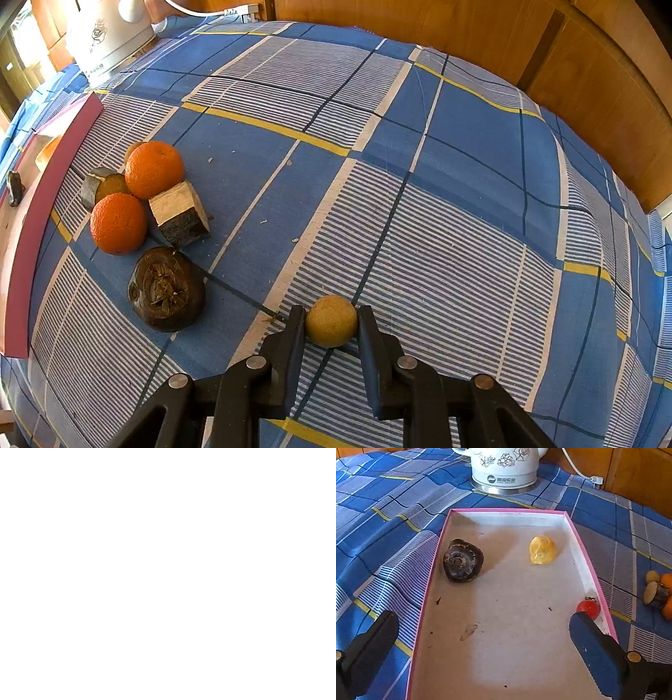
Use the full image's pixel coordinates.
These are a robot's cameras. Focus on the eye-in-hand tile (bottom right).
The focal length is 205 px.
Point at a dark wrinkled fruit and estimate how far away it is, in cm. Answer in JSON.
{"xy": [463, 559], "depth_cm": 23.7}
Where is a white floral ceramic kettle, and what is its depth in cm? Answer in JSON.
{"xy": [502, 453], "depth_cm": 35.8}
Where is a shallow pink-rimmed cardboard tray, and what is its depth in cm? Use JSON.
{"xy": [588, 568], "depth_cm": 22.7}
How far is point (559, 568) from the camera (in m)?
0.260
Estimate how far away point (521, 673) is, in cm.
16.6
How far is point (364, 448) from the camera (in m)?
0.865
